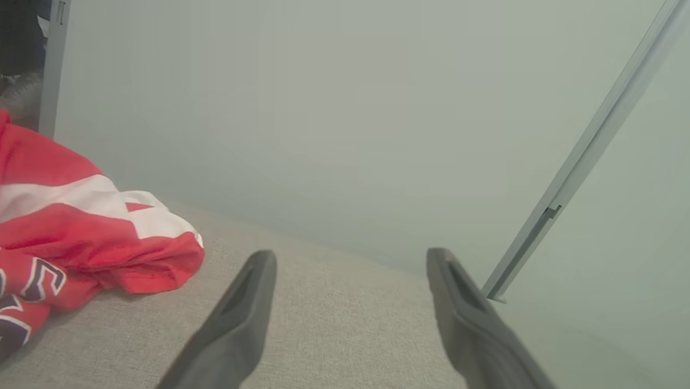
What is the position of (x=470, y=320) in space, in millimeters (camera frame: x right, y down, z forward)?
(26, 25, 74)

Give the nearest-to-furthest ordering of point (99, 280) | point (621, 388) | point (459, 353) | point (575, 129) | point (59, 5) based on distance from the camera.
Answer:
point (459, 353) → point (99, 280) → point (621, 388) → point (59, 5) → point (575, 129)

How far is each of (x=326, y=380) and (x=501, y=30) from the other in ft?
2.189

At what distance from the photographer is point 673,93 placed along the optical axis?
749mm

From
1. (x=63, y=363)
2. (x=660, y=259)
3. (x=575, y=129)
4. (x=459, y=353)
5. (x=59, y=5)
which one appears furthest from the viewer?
(x=660, y=259)

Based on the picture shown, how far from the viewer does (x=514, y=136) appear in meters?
0.764

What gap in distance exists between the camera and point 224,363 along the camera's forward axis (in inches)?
2.76

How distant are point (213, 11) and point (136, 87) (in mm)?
187

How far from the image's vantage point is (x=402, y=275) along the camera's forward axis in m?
0.511

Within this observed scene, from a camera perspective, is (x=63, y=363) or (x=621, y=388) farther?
(x=621, y=388)

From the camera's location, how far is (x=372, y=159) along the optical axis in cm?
75.6

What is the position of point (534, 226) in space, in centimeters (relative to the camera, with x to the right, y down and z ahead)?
(43.0, 7.2, 84.4)

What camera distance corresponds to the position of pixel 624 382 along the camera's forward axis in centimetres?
46.6

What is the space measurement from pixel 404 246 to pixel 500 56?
1.357 ft

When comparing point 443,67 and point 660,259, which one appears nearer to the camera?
point 443,67

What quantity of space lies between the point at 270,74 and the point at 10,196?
1.625 ft

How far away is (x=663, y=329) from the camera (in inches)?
38.94

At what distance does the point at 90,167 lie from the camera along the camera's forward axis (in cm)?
30.6

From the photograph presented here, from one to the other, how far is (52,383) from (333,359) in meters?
0.185

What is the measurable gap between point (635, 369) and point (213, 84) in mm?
815

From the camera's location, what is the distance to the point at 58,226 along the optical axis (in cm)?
25.3

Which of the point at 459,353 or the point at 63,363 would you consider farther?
the point at 63,363

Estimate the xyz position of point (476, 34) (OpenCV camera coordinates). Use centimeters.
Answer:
(23.3, -28.2, 69.2)
